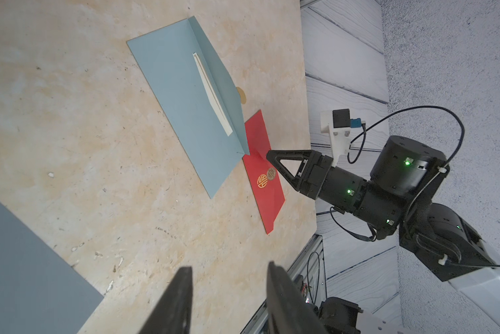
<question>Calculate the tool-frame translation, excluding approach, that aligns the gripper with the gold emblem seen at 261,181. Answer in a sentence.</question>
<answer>To center the gold emblem seen at 261,181 on the tool axis, the gripper moves 7.6 cm right and 18.2 cm down.</answer>
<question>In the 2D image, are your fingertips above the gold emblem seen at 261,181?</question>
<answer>No.</answer>
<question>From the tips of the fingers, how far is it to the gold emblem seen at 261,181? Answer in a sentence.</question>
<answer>The straight-line distance between the gripper tips and the gold emblem seen at 261,181 is 37.5 cm.</answer>
